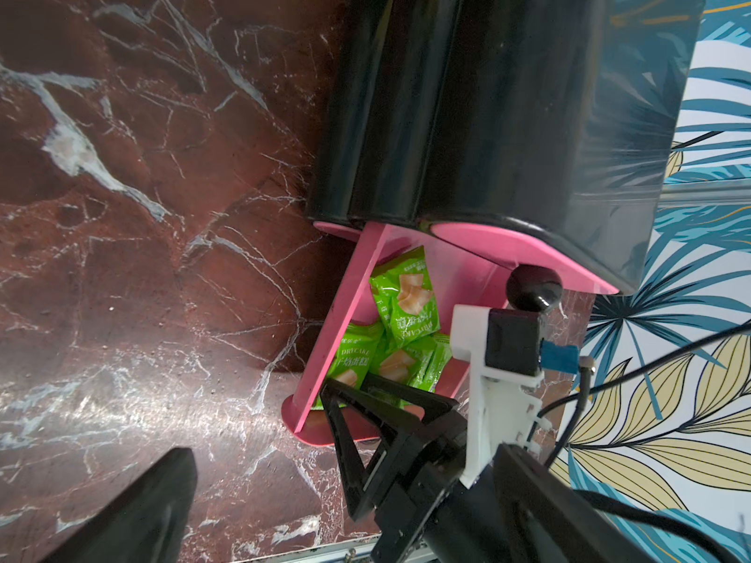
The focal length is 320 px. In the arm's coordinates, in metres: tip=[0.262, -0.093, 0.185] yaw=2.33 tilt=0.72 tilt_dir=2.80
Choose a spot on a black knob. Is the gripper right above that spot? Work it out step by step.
Black knob: at (533, 282)
Where the gripper would land: (198, 322)
Gap right in the image ≈ 0.149 m
Gap up in the image ≈ 0.034 m
Image right, in the arm's axes = (cos(yaw), sin(yaw)) = (cos(2.33), sin(2.33)) = (-0.688, 0.725)
Image up, in the arm's axes = (-sin(yaw), cos(yaw)) = (-0.725, -0.688)
Move = gap right × image right + gap up × image up = 0.149 × (-0.688, 0.725) + 0.034 × (-0.725, -0.688) = (-0.127, 0.085) m
New position = tip + move = (0.262, -0.093) + (-0.127, 0.085) = (0.135, -0.008) m
Length of the move = √((-0.127)² + 0.085²) = 0.153 m
Lined up (within 0.02 m)? 0.153 ≥ 0.02, so no
